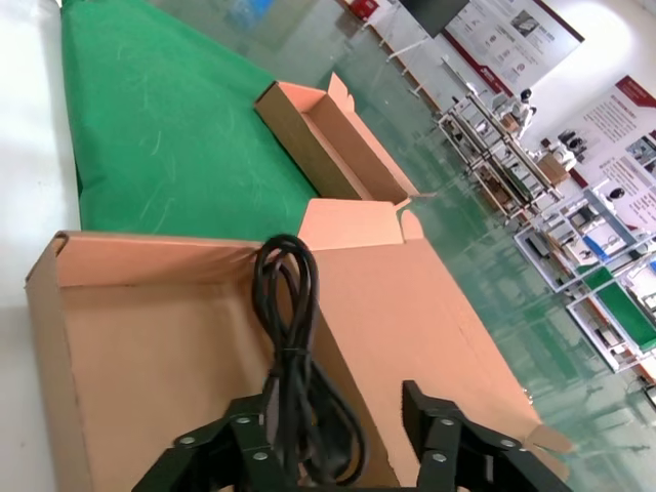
Q: Give the depth of point 503,56 relative to the camera. (Unit: m)
A: 6.06 m
Q: If I'm looking through this camera, how far away is point 264,235 (m)?
A: 0.42 m
Q: Camera-to-point 488,354 range (m)?
A: 0.44 m
